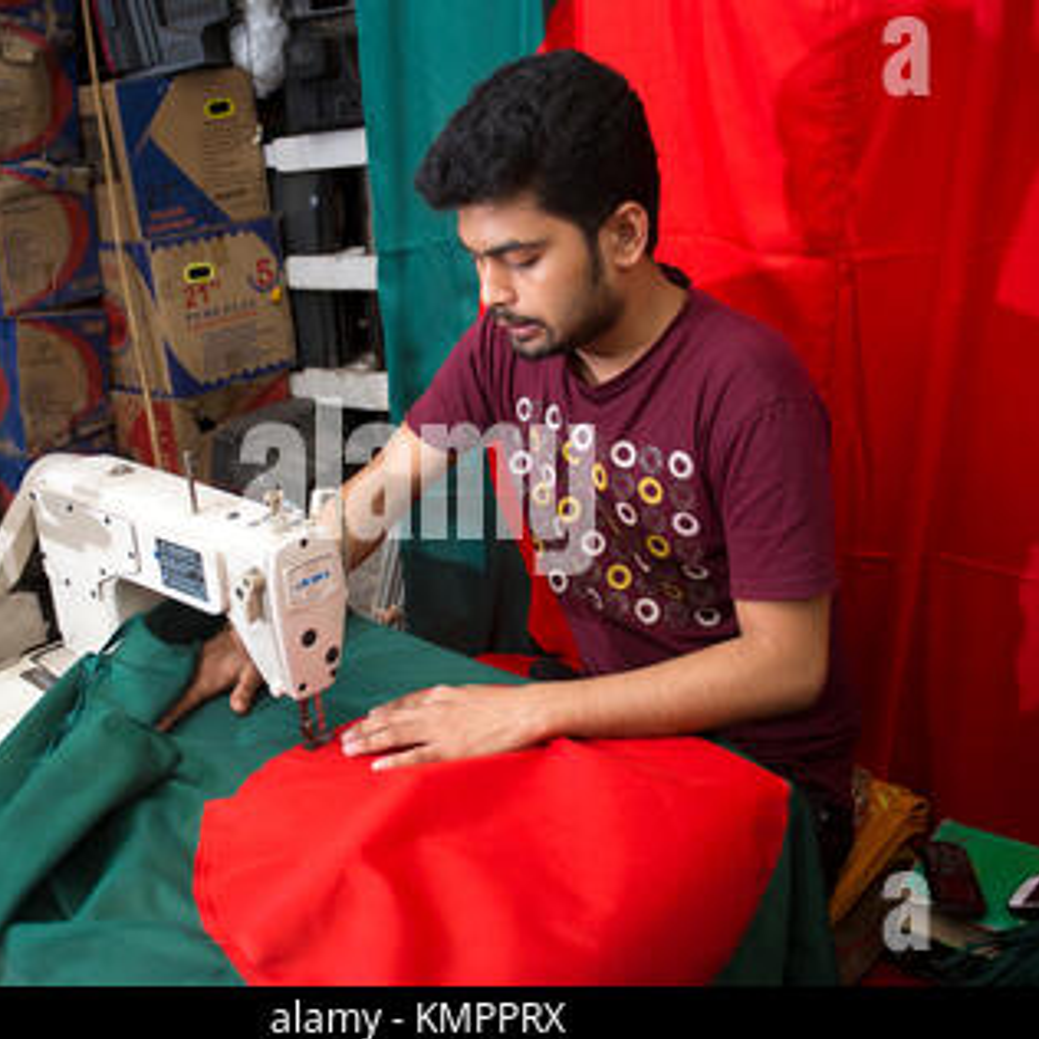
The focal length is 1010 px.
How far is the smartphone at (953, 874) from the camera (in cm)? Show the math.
Opposite edges: (939, 839), (964, 919)
True size across the view ≈ 10.0 cm
Size in the image = sqrt((964 - 939)^2 + (919 - 839)^2) = 84 px
Depth = focal length * true size / size in the image = 1010 * 10.0 / 84 = 120.2 cm
